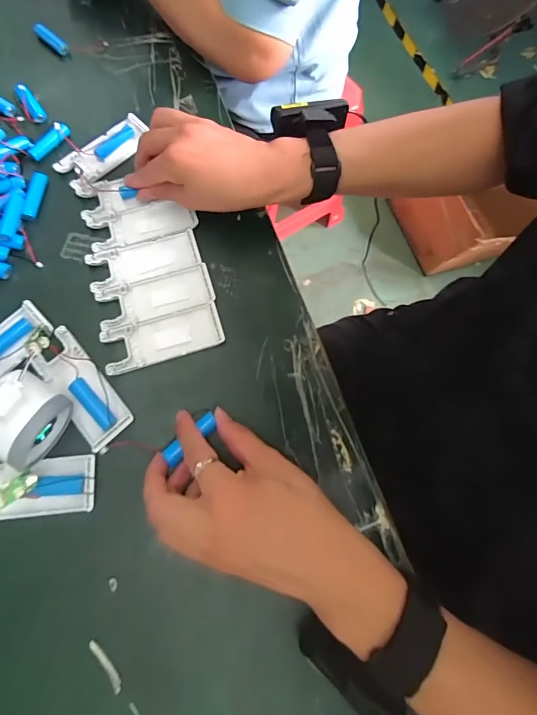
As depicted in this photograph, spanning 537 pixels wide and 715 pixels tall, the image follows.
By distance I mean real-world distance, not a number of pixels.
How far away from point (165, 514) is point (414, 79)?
178.0 centimetres

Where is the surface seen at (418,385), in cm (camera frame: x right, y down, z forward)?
(13.2, 1.6, 41.7)

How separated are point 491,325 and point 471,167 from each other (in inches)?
5.36

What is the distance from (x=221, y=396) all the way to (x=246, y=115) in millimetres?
455

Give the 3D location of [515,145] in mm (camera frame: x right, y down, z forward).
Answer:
(196, -172, 328)

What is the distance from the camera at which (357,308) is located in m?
1.258

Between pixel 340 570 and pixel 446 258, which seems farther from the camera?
pixel 446 258

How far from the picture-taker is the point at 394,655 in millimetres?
308

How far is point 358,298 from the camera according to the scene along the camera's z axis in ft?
4.185

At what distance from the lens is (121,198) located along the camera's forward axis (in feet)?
1.301

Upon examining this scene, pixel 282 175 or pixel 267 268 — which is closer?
pixel 282 175

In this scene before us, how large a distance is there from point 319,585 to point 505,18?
1.798m

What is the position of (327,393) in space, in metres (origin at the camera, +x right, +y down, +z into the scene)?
(0.048, 0.023, 0.400)

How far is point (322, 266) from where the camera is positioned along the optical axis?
1.266 metres

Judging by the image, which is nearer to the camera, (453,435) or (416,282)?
(453,435)

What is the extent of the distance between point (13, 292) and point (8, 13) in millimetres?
400

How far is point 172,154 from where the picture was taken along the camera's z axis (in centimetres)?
32.5

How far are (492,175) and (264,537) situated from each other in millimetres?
344

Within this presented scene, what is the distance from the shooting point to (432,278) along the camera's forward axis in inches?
52.12

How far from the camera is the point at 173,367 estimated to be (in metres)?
0.381

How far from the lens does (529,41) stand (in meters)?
1.645

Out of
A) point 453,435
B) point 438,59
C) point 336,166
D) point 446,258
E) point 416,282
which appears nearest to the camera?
point 336,166

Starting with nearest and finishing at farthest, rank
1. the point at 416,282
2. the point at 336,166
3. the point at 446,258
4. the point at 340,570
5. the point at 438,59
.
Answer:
the point at 340,570, the point at 336,166, the point at 446,258, the point at 416,282, the point at 438,59
